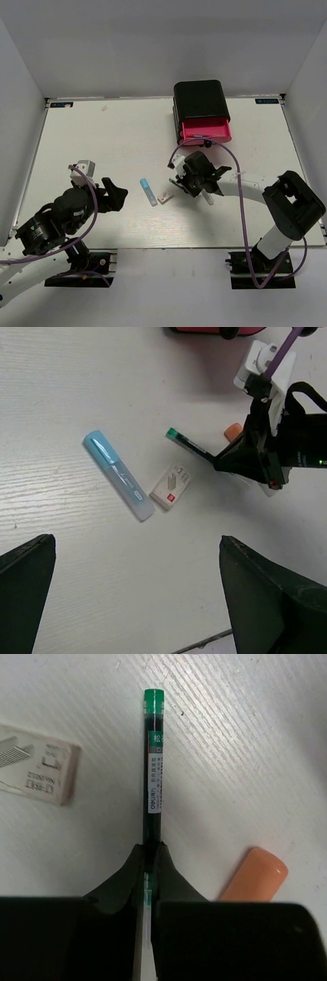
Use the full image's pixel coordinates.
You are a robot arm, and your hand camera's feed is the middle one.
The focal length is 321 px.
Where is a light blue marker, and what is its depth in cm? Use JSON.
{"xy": [118, 474], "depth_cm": 36.9}
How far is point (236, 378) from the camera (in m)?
0.29
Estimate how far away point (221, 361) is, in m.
0.50
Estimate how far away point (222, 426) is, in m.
0.47
